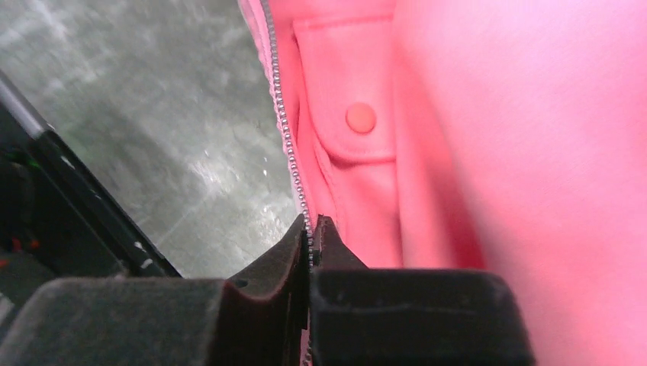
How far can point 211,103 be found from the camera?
19.4cm

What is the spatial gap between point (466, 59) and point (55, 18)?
0.846 ft

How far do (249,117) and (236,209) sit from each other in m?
0.053

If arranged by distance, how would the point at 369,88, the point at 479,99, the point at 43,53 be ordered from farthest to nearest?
the point at 43,53, the point at 369,88, the point at 479,99

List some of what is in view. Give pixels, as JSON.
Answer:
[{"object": "zipper teeth", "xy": [284, 122]}]

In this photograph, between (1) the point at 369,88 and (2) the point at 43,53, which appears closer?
(1) the point at 369,88

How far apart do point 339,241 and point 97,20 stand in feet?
0.723

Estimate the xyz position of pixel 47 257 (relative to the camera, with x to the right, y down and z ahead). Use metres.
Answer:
(-0.175, 0.047, 0.203)

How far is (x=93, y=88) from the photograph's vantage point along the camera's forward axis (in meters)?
0.210

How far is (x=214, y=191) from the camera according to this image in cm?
19.3

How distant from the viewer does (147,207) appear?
0.660 ft

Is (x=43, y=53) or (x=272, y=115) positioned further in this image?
(x=43, y=53)

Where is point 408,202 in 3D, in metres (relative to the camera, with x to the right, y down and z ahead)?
(0.036, 0.009, 0.150)

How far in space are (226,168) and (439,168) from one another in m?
0.118

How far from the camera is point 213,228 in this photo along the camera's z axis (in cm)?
19.3

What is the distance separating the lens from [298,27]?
0.169 m

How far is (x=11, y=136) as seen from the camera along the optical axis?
21.4cm

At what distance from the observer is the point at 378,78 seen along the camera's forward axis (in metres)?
0.165
